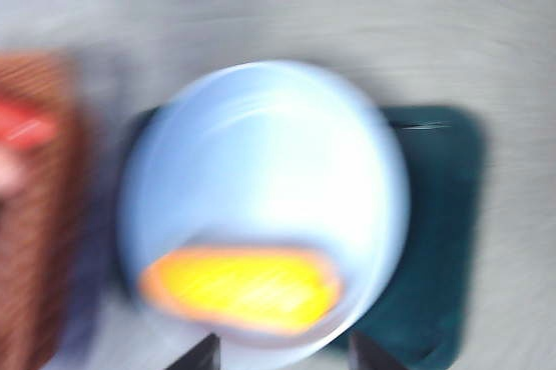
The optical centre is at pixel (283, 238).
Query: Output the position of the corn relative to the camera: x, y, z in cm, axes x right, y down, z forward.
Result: (-2.6, 3.0, 27.0)
